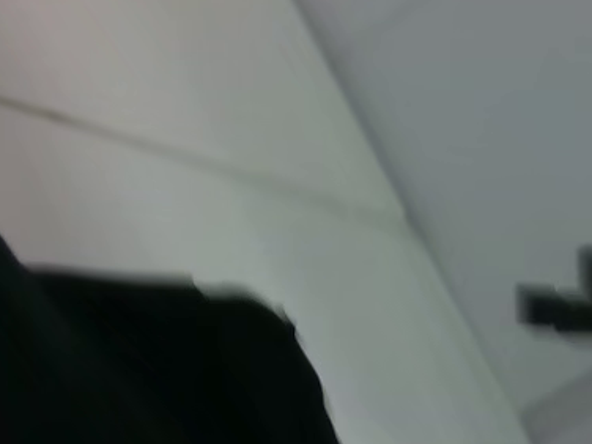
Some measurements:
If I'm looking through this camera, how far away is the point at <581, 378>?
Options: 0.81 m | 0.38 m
0.81 m
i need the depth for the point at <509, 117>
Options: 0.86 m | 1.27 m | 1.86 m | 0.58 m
0.86 m
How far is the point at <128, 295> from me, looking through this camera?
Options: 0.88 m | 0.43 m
0.43 m
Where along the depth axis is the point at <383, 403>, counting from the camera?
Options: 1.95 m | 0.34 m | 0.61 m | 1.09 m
0.61 m
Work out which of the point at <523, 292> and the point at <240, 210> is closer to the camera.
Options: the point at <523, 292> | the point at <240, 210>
the point at <240, 210>
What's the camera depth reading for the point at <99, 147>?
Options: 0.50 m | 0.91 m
0.50 m
